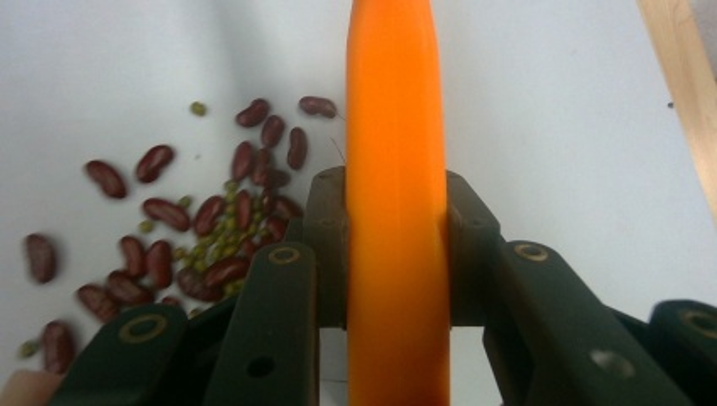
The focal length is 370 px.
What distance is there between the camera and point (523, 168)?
18.9 centimetres

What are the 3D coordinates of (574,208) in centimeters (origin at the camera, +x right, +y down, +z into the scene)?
(11.7, 0.3, 19.7)

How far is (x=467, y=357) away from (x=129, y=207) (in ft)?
0.491

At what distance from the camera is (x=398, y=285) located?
0.064 meters

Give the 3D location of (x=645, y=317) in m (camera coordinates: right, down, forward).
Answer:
(0.161, 0.063, 0.203)

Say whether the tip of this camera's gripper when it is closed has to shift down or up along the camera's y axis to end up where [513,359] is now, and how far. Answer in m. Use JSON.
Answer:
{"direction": "down", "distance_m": 0.019}

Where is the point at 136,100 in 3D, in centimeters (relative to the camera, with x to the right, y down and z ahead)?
(-8.1, -3.8, 13.4)

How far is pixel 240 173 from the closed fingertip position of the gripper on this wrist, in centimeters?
6.4

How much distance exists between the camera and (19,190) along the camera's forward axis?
0.119 m

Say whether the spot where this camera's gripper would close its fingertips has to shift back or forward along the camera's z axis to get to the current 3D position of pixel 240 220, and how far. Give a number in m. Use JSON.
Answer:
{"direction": "forward", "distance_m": 0.026}

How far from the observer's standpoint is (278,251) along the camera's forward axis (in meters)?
0.068

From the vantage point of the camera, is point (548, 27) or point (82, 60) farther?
point (548, 27)

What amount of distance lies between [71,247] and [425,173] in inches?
4.80

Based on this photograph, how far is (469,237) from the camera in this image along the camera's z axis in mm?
66

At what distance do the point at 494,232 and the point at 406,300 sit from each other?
0.068 feet

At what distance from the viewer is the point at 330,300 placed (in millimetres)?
69

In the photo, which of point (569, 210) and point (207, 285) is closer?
point (207, 285)

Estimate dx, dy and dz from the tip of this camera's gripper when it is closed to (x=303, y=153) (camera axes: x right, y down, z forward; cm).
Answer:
(-3.1, -2.9, 3.8)

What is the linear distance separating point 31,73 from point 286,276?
0.130 m

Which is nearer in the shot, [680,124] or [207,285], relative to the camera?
[207,285]

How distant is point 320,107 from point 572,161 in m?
0.143

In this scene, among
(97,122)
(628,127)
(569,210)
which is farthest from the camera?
(628,127)

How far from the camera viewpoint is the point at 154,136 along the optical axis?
0.134 meters

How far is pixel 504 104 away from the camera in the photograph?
0.626ft

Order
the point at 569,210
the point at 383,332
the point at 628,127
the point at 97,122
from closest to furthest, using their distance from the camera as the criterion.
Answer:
the point at 383,332 < the point at 97,122 < the point at 569,210 < the point at 628,127

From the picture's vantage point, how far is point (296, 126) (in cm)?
15.2

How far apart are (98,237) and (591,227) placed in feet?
0.748
